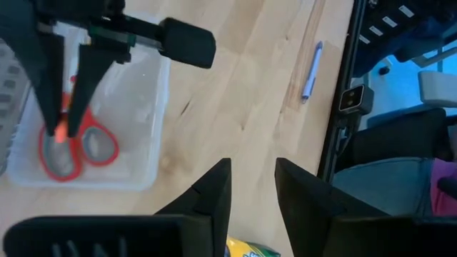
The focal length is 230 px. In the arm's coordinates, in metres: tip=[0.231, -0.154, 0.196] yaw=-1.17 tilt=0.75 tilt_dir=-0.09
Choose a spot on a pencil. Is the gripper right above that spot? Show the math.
Pencil: at (63, 128)
Where the gripper would land: (173, 190)
Error right in the picture ≈ -0.104 m
Error up in the picture ≈ 0.037 m
Picture right, in the arm's axes = (cos(yaw), sin(yaw)) = (cos(-1.17), sin(-1.17)) = (0.390, -0.921)
Picture up, in the arm's axes = (-sin(yaw), cos(yaw)) = (0.921, 0.390)
Move = error right * picture right + error up * picture up = -0.104 * (0.390, -0.921) + 0.037 * (0.921, 0.390) = (-0.006, 0.110) m
Goal = tip + move = (0.231, -0.154) + (-0.006, 0.110) = (0.225, -0.044) m
Distance to move = sqrt((-0.006)^2 + 0.110^2) = 0.110 m
Lined up (within 0.02 m)? 0.110 >= 0.02, so no
